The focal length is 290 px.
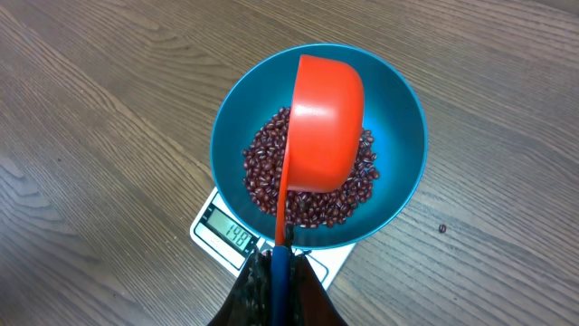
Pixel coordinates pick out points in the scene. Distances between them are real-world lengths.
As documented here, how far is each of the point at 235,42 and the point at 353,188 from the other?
10.31 inches

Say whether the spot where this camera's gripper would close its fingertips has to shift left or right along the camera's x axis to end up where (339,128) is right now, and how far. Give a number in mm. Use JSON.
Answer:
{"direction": "right", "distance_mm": 22}

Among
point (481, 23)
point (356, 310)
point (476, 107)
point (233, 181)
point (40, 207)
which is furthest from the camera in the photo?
point (40, 207)

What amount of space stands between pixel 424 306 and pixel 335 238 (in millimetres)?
123

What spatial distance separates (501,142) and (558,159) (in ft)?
0.162

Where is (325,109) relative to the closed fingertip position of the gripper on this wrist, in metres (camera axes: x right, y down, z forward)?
(0.016, -0.056, 0.024)

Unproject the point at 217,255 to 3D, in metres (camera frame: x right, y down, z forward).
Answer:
(-0.072, 0.097, 0.304)

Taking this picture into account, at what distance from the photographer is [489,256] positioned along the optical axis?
0.267 m

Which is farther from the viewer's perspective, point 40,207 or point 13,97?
point 13,97

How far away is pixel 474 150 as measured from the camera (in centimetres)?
29.6

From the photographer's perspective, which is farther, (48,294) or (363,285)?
(48,294)

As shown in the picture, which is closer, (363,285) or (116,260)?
(363,285)

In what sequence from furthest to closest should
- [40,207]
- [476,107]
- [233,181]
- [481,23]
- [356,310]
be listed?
[40,207] → [481,23] → [476,107] → [356,310] → [233,181]

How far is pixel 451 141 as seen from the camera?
0.994 ft

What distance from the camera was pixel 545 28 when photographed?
31.6 cm

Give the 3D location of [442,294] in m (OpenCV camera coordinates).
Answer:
(0.143, 0.122, 0.266)

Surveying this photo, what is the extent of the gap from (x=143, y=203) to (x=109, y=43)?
26.5cm

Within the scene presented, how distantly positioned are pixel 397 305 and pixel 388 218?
12.6 centimetres

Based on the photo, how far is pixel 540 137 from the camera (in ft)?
0.943

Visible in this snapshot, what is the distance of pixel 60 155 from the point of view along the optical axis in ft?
1.319

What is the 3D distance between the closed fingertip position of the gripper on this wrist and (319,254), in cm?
19.1

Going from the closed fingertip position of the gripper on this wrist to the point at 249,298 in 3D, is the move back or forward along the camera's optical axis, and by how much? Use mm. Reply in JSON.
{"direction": "back", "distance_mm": 31}

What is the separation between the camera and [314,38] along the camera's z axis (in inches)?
14.64

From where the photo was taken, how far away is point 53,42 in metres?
0.469

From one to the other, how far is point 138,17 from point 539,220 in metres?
0.565

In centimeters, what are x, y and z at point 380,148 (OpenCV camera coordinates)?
(8.6, -1.3, 27.1)

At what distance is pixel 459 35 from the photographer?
0.334 meters
